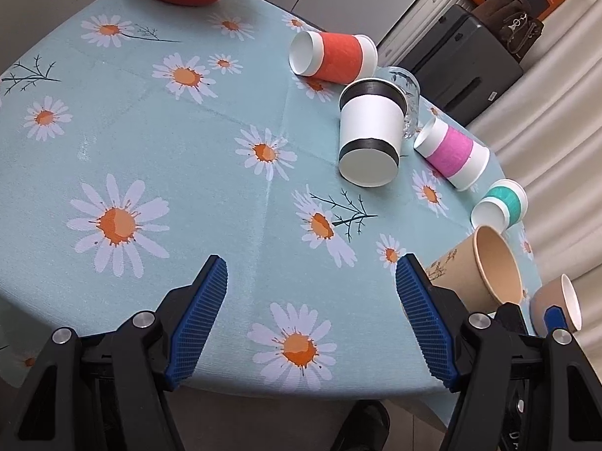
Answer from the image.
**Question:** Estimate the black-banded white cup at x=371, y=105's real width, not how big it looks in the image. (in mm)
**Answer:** ~61 millimeters

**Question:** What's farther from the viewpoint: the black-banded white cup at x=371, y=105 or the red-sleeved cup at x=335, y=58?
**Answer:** The red-sleeved cup

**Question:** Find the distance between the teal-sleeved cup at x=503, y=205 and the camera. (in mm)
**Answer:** ~356 millimeters

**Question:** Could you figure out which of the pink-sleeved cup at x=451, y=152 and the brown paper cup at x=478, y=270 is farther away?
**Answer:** The pink-sleeved cup

